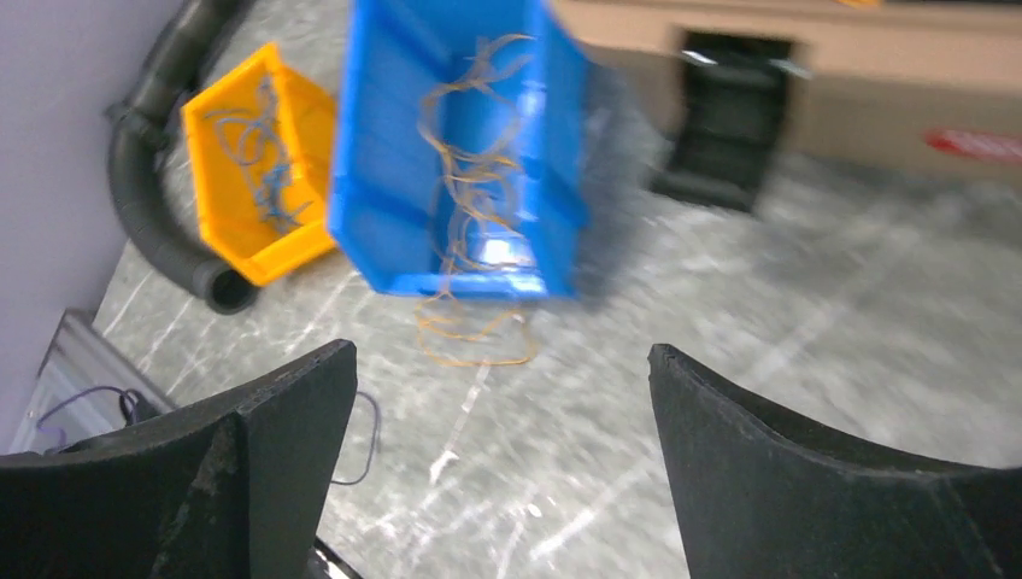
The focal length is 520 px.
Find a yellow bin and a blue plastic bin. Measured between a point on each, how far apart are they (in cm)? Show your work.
Yellow bin: at (246, 153), depth ≈ 52.5 cm
Blue plastic bin: at (416, 36), depth ≈ 42.4 cm
Gap in the image plane ≈ 20.4 cm
Depth gap = 52.5 - 42.4 = 10.1 cm
Straight-line distance = √(gap in the image plane² + depth gap²) = √(20.4² + 10.1²) = 22.8 cm
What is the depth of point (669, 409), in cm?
12.8
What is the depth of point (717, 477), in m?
0.097
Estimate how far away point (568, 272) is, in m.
0.374
